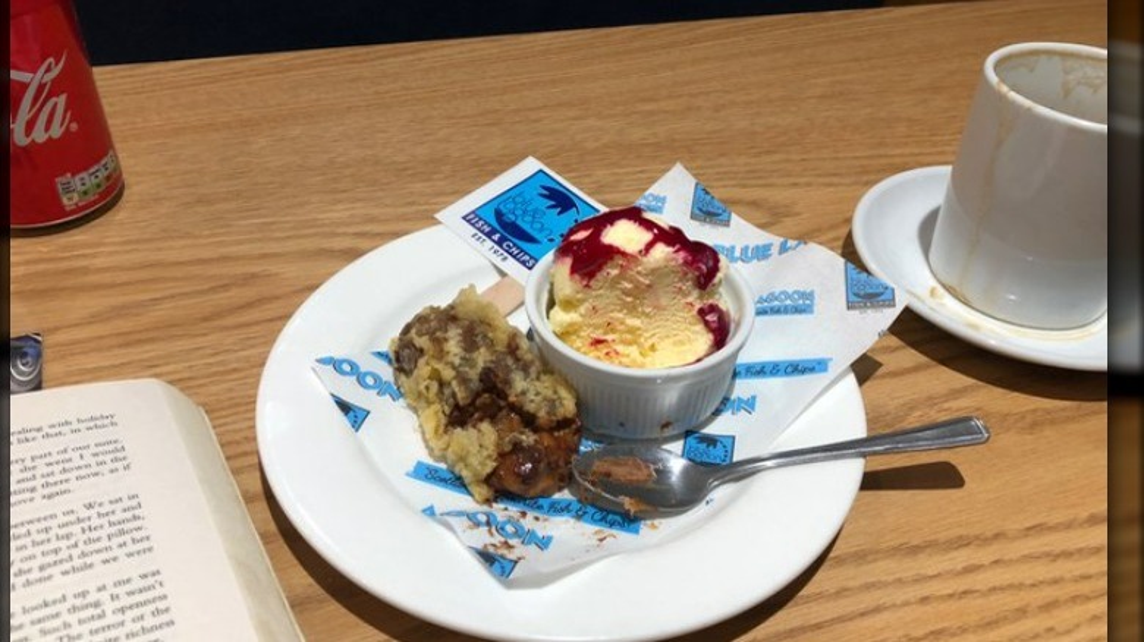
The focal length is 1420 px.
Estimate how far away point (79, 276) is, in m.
0.54
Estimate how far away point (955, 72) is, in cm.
68.4
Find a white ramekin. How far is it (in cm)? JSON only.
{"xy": [640, 387], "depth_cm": 45.4}
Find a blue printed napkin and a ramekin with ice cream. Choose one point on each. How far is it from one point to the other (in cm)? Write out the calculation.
Blue printed napkin: at (744, 422), depth ≈ 47.4 cm
Ramekin with ice cream: at (640, 323), depth ≈ 47.2 cm
Difference in the image plane ≈ 4.8 cm
Depth difference = 47.4 − 47.2 = 0.2 cm
Total distance = √(difference in the image plane² + depth difference²) = √(4.8² + 0.2²) = 4.8 cm
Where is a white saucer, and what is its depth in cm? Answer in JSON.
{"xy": [911, 274], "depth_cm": 53.7}
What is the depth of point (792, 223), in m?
0.58
